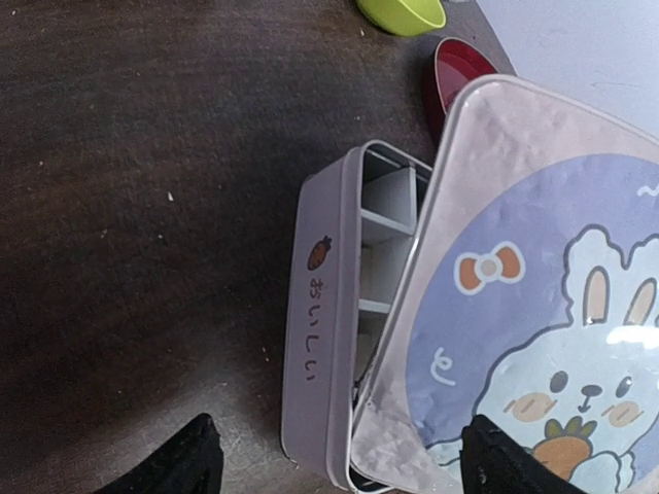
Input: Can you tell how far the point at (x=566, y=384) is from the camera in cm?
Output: around 11.0 centimeters
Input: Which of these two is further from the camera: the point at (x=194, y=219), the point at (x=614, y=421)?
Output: the point at (x=194, y=219)
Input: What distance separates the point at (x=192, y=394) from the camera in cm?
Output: around 15.0 centimeters
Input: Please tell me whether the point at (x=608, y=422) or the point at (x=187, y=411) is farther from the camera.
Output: the point at (x=187, y=411)
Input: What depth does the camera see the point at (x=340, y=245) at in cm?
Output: around 16.7 centimeters
